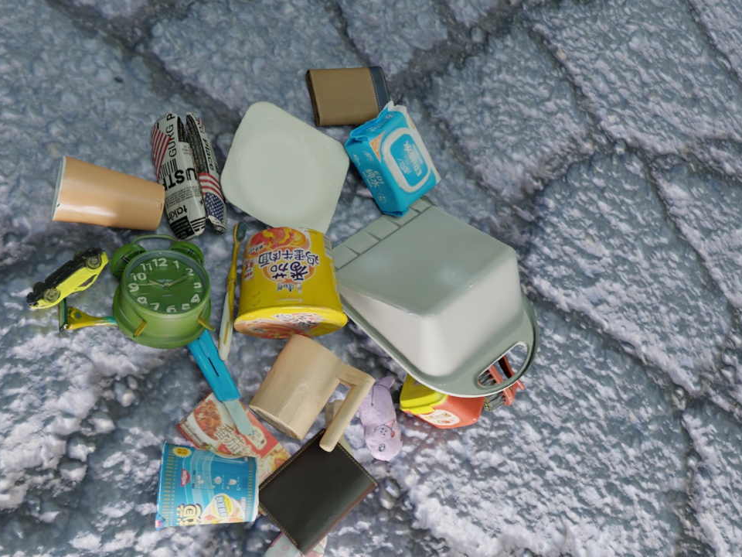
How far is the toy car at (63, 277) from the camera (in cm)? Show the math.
Edge pixels: (30, 307), (106, 253)
True size: about 10.9 cm
Size in pixels = sqrt((106 - 30)^2 + (307 - 253)^2) = 93 px
Focal length: about 710 px
Depth = focal length * true size / size in pixels = 710 * 10.9 / 93 = 83.2 cm
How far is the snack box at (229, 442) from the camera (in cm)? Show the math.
Edge pixels: (198, 404), (269, 474)
True size: about 12.3 cm
Size in pixels = sqrt((269 - 198)^2 + (474 - 404)^2) = 100 px
Depth = focal length * true size / size in pixels = 710 * 12.3 / 100 = 87.3 cm
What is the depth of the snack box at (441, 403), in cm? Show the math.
Edge pixels: (400, 394), (479, 417)
True size: about 10.8 cm
Size in pixels = sqrt((479 - 400)^2 + (417 - 394)^2) = 82 px
Depth = focal length * true size / size in pixels = 710 * 10.8 / 82 = 93.5 cm
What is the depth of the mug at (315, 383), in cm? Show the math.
Edge pixels: (268, 371), (350, 421)
True size: about 11.7 cm
Size in pixels = sqrt((350 - 268)^2 + (421 - 371)^2) = 96 px
Depth = focal length * true size / size in pixels = 710 * 11.7 / 96 = 86.5 cm
